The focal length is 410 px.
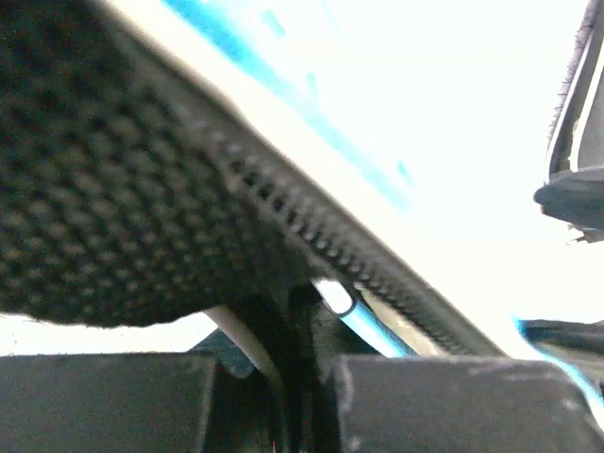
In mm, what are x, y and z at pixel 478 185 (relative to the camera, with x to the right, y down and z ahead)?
(118, -27, 273)

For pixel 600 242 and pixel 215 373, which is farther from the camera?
pixel 600 242

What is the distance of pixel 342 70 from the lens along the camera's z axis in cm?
20.8

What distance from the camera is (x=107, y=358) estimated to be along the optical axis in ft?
0.109

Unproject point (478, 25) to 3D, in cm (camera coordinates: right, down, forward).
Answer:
(11.3, -12.8, 25.9)

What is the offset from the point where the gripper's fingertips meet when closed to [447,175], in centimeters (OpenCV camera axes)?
(9.6, -5.3, 10.8)

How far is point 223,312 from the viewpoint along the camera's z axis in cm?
7.5

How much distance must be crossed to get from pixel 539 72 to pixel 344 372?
33.9 cm

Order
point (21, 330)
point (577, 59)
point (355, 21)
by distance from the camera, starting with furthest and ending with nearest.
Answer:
point (577, 59)
point (355, 21)
point (21, 330)

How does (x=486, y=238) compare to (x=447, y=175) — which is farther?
(x=486, y=238)

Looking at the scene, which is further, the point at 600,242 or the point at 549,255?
the point at 600,242

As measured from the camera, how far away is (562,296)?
13.65 inches

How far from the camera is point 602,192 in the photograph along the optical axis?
0.279 ft

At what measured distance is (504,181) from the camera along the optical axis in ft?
0.943

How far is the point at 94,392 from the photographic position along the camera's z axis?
0.102ft

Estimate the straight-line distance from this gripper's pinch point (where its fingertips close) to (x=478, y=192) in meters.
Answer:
0.181

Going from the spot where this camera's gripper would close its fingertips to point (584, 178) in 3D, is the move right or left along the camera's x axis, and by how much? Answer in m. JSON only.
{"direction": "right", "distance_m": 0.066}

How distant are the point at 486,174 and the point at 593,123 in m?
0.098

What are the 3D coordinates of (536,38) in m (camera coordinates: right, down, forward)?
(0.169, -0.135, 0.293)

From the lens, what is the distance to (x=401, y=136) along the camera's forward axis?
23.4 cm

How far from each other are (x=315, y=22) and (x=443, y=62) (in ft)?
0.303

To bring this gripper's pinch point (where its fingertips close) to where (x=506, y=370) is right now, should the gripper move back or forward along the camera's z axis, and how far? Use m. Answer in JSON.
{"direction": "back", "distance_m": 0.116}

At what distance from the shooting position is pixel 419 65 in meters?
0.235

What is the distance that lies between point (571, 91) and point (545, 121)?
0.040 m

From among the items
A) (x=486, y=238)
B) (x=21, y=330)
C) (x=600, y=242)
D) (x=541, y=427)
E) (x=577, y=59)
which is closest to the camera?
(x=541, y=427)
